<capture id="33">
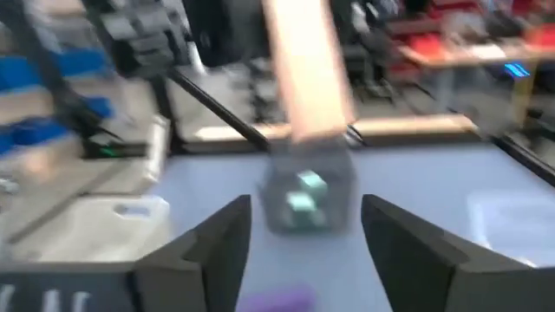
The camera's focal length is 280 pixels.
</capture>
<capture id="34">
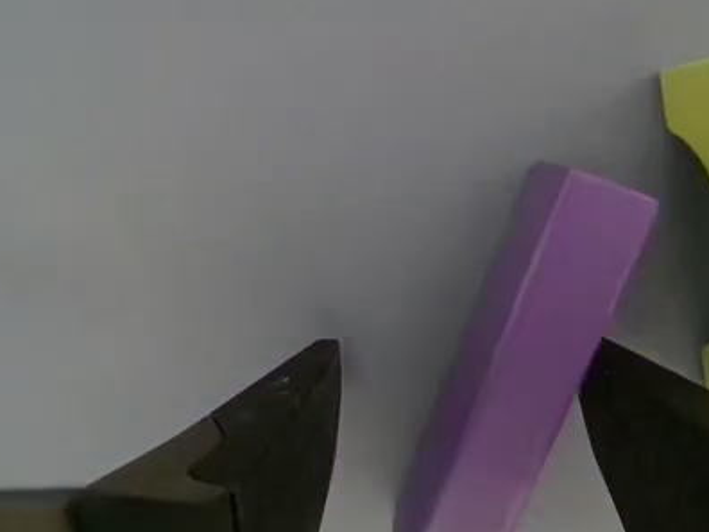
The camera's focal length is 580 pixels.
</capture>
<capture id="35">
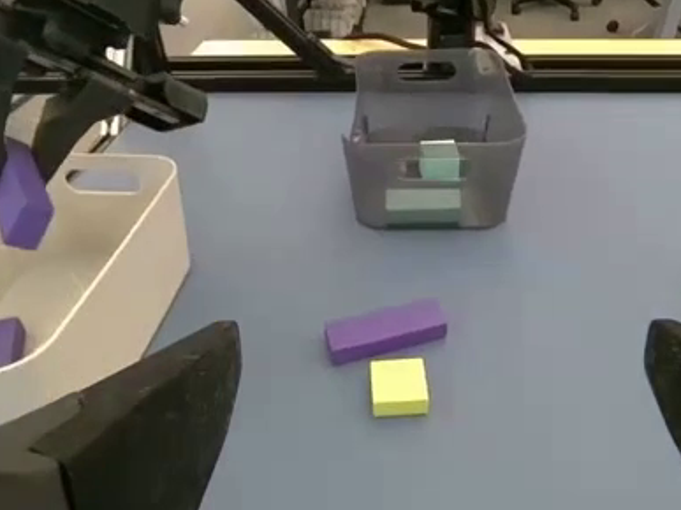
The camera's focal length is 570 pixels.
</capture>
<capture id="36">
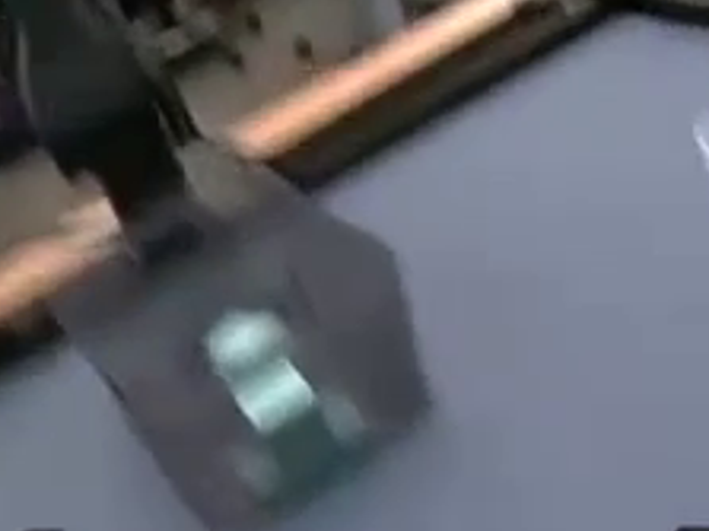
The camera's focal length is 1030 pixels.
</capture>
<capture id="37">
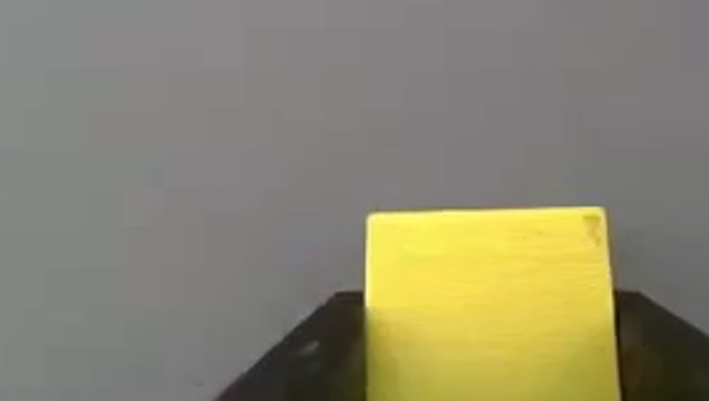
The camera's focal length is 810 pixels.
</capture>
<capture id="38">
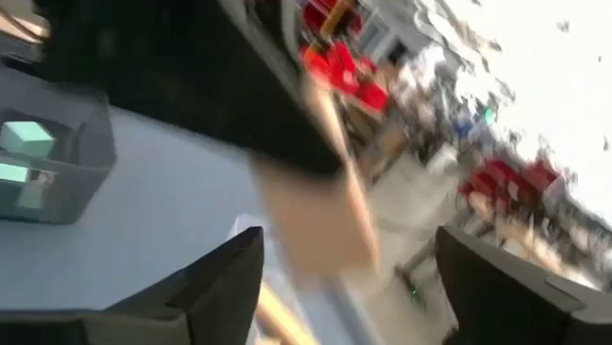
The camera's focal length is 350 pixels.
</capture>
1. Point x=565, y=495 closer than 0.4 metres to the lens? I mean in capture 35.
yes
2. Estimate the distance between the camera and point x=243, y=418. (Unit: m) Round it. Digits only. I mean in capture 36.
0.43
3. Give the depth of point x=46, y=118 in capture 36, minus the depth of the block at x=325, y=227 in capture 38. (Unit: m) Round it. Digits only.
0.51
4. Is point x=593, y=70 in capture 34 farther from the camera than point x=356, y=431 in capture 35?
no
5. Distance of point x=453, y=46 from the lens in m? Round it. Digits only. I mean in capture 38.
3.85
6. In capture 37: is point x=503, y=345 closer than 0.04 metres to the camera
no
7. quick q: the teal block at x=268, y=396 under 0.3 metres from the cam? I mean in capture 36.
no
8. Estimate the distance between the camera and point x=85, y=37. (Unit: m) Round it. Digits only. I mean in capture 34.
0.09
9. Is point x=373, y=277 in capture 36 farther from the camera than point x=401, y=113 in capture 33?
no
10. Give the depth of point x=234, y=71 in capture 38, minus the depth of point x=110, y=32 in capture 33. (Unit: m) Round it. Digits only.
-0.06
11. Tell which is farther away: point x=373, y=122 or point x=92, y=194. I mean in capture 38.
point x=373, y=122
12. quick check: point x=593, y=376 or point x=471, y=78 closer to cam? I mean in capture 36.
point x=593, y=376
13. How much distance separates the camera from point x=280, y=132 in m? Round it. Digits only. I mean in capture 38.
0.10
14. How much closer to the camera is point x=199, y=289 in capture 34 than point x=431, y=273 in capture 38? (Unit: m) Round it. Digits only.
2.71
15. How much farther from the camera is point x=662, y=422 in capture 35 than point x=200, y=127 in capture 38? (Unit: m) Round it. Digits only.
0.20
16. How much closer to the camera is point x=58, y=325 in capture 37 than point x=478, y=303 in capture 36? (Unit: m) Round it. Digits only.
0.43
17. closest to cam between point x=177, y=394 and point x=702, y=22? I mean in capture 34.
point x=702, y=22
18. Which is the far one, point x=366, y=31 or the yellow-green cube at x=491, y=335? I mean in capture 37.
point x=366, y=31
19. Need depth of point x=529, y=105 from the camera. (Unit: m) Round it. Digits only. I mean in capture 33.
2.46
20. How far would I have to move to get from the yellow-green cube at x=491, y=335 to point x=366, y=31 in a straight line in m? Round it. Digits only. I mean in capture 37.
0.05
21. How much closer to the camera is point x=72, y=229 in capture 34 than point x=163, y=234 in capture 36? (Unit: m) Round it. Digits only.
0.54
